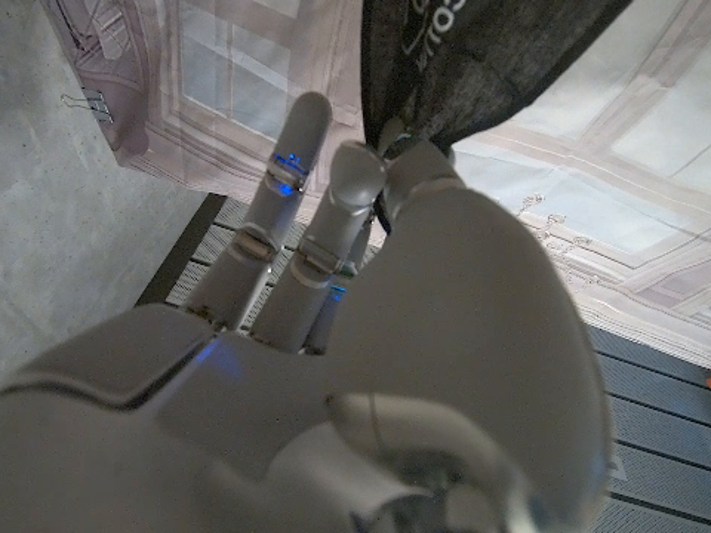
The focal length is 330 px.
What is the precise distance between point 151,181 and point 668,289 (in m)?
1.26

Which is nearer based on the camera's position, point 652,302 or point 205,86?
point 205,86

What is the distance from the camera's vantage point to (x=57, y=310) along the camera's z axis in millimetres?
796

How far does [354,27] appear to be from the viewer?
37.1cm

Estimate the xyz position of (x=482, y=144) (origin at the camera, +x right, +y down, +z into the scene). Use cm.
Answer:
(15.3, -13.6, 40.2)

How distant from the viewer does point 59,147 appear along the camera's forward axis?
0.68 meters

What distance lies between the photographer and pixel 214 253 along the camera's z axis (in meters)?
1.32

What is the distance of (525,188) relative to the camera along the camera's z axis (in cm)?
44.4

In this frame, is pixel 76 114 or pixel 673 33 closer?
pixel 673 33

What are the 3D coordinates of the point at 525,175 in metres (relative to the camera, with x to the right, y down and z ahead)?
(0.218, -0.107, 0.426)

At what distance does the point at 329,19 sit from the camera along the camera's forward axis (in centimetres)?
37.7

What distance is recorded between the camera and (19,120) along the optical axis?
1.942ft

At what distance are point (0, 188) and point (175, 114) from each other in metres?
0.36

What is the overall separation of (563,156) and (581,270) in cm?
23.0

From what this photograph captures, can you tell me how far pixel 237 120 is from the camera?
1.576 feet

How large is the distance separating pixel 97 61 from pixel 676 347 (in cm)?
109.2

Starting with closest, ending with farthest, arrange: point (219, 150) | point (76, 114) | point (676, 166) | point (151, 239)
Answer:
1. point (676, 166)
2. point (219, 150)
3. point (76, 114)
4. point (151, 239)

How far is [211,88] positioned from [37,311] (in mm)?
662

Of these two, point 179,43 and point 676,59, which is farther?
point 179,43

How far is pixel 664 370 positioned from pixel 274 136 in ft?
7.10

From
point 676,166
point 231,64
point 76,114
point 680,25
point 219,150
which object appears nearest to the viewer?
point 680,25

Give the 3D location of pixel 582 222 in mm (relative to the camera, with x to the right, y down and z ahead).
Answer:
(321, -56, 466)

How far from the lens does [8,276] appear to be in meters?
0.65
